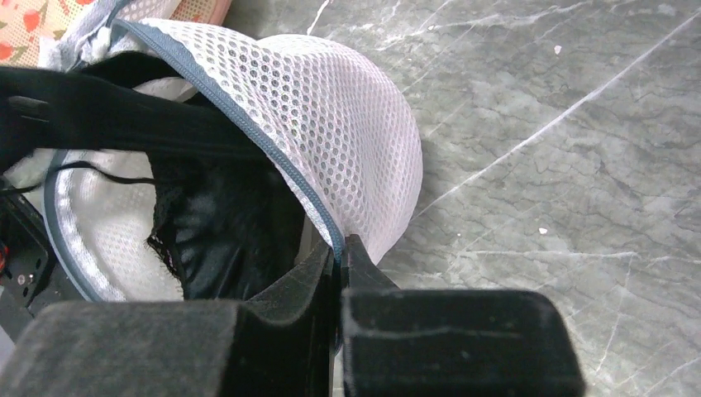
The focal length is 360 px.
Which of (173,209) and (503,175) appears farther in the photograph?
(503,175)

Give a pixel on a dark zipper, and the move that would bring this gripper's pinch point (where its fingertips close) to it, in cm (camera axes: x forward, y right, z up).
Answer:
[251,133], offset (-3.4, -2.8, 3.9)

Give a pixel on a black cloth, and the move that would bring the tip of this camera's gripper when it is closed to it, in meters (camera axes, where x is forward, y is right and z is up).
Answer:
(223,231), offset (0.030, -0.061, 0.001)

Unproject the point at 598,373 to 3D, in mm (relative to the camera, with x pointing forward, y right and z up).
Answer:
(197, 134, -98)

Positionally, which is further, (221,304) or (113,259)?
(113,259)

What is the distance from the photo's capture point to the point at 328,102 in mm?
145

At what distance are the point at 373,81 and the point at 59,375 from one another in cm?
17.1

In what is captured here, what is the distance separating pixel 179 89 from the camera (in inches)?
6.18

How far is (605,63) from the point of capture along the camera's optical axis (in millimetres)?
203

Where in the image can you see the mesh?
(331, 107)

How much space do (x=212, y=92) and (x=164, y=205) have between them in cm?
9.9

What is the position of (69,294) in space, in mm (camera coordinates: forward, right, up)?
(352, -286, -97)

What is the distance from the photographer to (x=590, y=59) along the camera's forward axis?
0.205m

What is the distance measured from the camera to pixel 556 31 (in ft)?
0.697

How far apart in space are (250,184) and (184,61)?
2.81 inches

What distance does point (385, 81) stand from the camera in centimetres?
19.1

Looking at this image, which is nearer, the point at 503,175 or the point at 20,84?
the point at 20,84

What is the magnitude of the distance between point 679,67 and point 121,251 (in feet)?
1.033

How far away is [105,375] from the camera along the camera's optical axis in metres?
0.029

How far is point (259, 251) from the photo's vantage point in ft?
0.573
